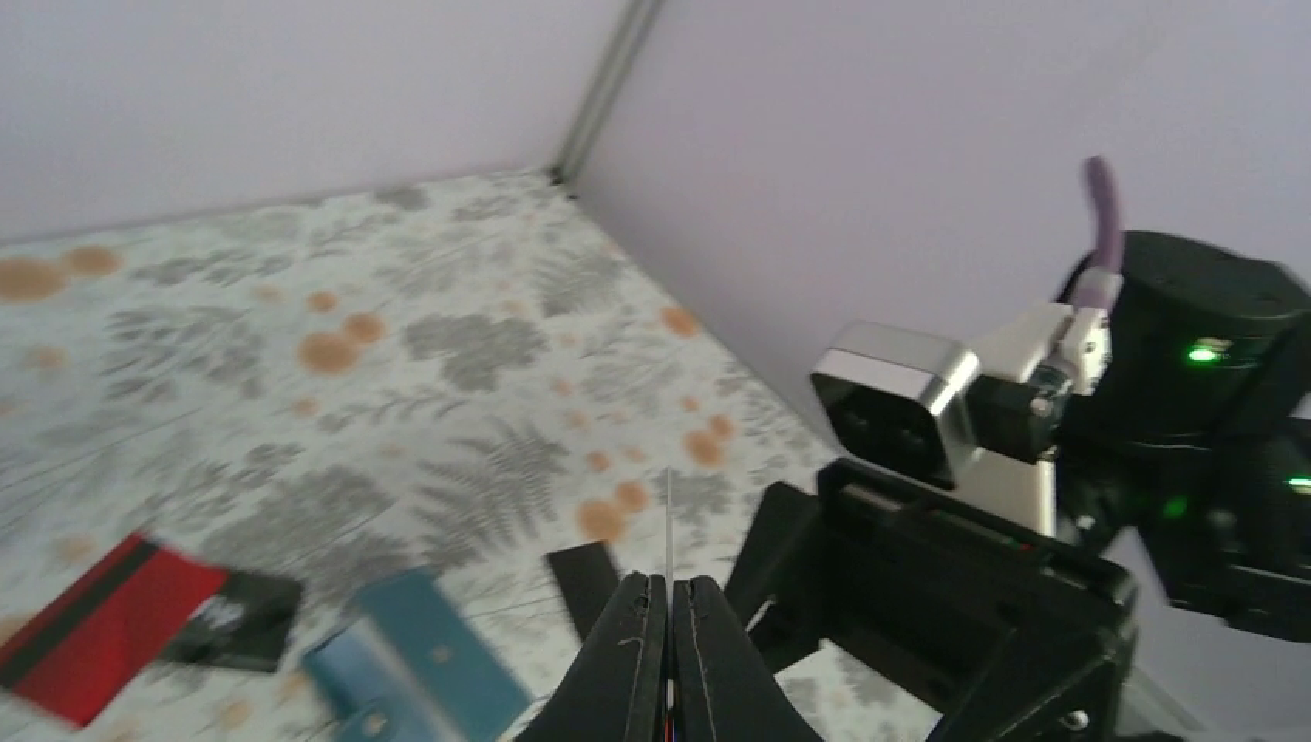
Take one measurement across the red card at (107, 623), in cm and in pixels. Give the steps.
Actual size ≈ 5.5 cm
Opposite edges: (71, 587), (148, 663)
Size in pixels = √((148 - 71)² + (663 - 587)²) = 108 px
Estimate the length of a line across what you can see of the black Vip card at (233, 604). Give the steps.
Actual size ≈ 5.1 cm
Opposite edges: (225, 667), (238, 570)
Size in pixels = √((238 - 225)² + (667 - 570)²) = 98 px
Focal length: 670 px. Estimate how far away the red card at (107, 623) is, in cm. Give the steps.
Depth = focal length · actual size / size in pixels = 670 · 5.5 / 108 = 34.1 cm
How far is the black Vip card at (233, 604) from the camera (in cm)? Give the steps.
Depth = focal length · actual size / size in pixels = 670 · 5.1 / 98 = 34.9 cm
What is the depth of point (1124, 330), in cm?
20.9
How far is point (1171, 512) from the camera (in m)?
0.250
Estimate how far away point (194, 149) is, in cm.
48.0
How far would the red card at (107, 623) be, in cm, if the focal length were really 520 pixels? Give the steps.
Depth = focal length · actual size / size in pixels = 520 · 5.5 / 108 = 26.5 cm
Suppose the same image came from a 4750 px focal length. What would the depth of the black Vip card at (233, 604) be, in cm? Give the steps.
Depth = focal length · actual size / size in pixels = 4750 · 5.1 / 98 = 247.2 cm
